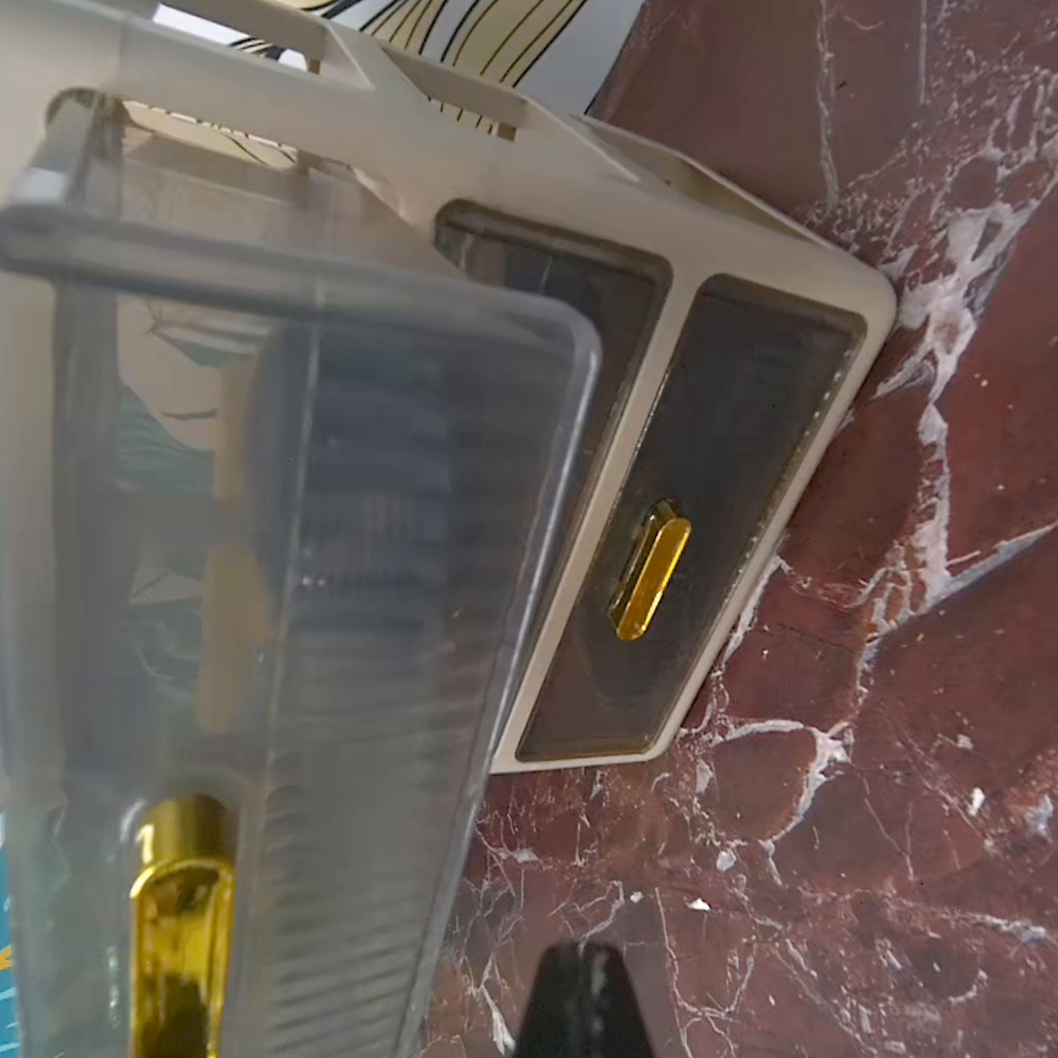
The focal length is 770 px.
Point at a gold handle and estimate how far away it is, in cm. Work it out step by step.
Position in the image: (664, 531)
Endpoints: (619, 637), (674, 508)
Span in pixels = √((674 - 619)² + (637 - 508)²) = 140 px
Physical span ≈ 5.0 cm
Depth = focal length × physical span / span in pixels = 770 × 5.0 / 140 = 27.5 cm
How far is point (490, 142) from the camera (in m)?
0.176
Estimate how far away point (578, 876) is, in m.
0.415
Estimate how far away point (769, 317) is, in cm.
22.8
